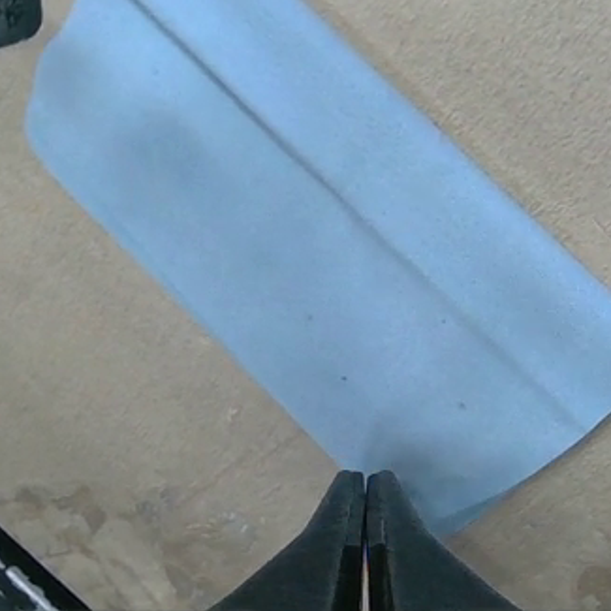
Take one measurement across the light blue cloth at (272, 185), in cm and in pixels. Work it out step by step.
Real size ≈ 13.8 cm
Edge pixels: (78, 1), (556, 455)
Size in the image = √((556 − 78)² + (455 − 1)²) = 659 px
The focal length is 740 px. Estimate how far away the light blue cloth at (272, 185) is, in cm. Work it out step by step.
Distance = focal length × real size ÷ size in the image = 740 × 13.8 ÷ 659 = 15.5 cm
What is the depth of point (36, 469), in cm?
19.5
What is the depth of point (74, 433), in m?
0.187
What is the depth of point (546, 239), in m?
0.137
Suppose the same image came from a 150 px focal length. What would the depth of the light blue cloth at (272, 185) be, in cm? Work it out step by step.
Distance = focal length × real size ÷ size in the image = 150 × 13.8 ÷ 659 = 3.1 cm
